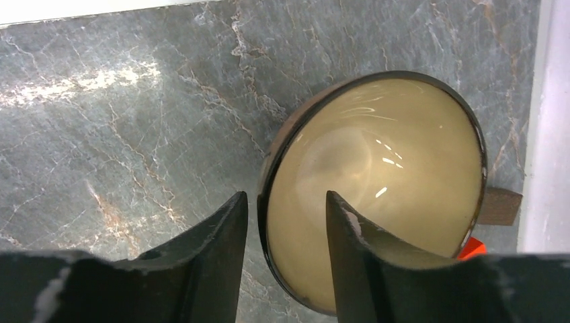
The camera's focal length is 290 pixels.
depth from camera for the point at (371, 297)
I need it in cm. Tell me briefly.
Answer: It's about 7.3cm away.
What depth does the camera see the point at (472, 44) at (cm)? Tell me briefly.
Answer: It's 21.5cm away.
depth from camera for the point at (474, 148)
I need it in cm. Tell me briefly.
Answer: Estimated at 15.4cm.
